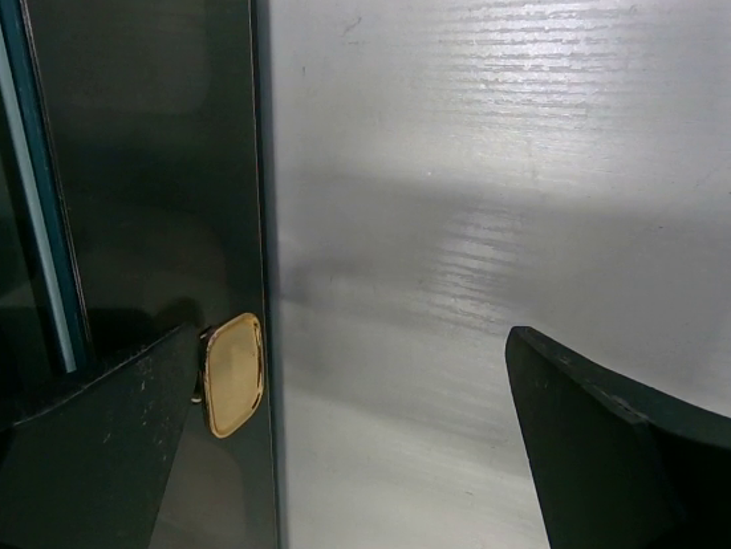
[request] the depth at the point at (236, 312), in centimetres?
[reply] 18.4
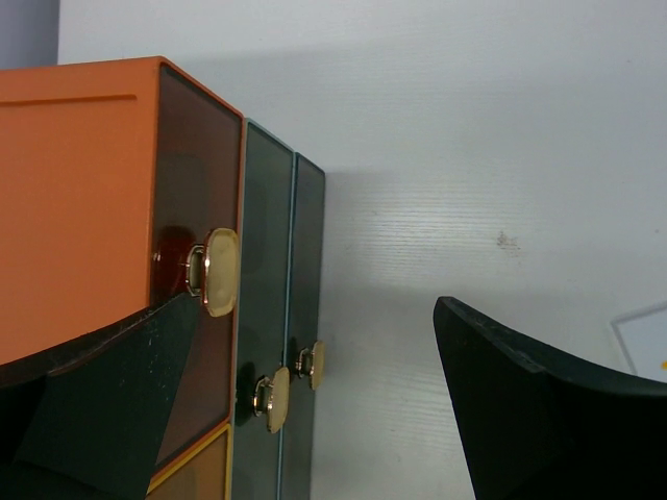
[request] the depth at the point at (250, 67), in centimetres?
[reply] 39.5
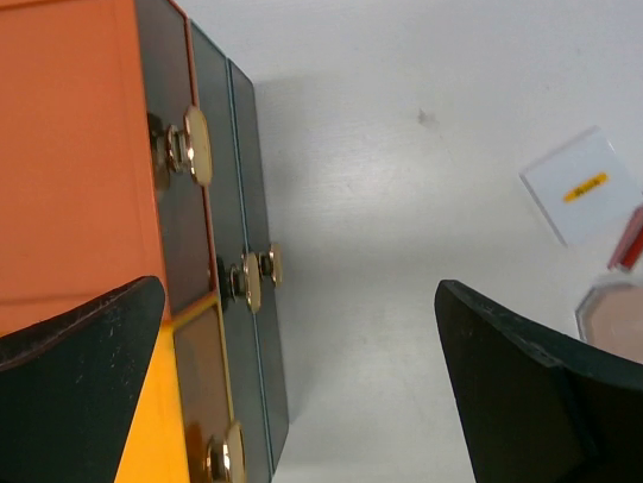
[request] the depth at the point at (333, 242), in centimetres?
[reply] 43.2
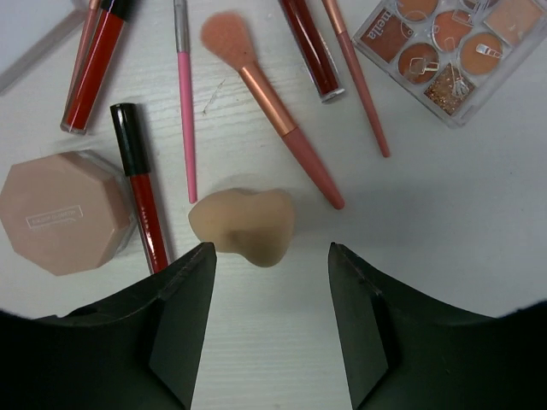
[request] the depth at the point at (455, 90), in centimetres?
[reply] 16.4
